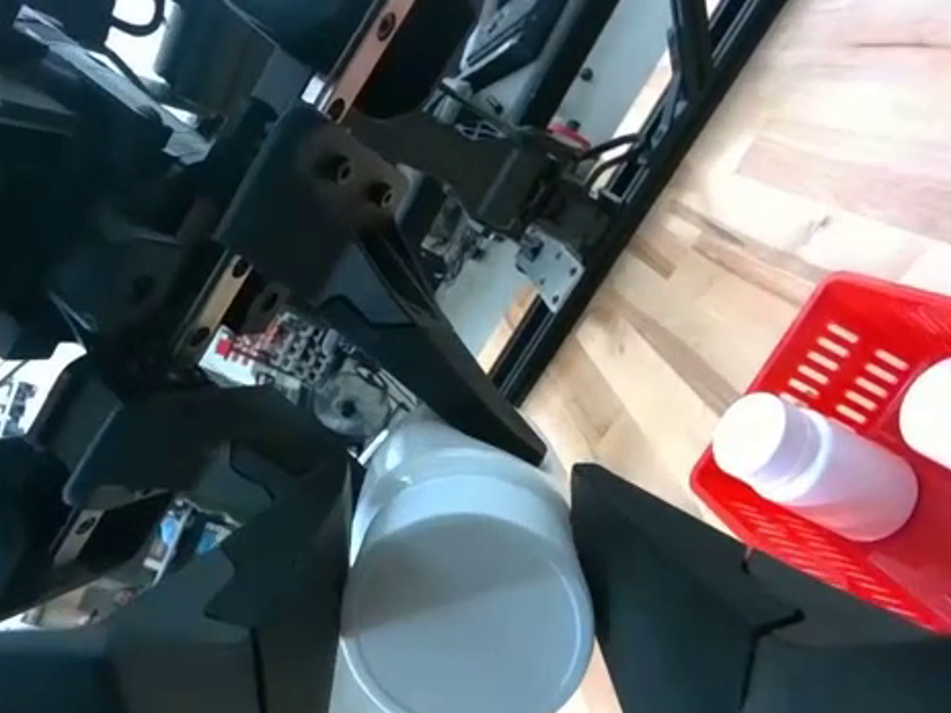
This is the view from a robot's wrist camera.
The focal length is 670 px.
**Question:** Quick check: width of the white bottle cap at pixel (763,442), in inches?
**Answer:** 1.5

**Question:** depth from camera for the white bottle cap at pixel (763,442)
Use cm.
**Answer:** 26.5

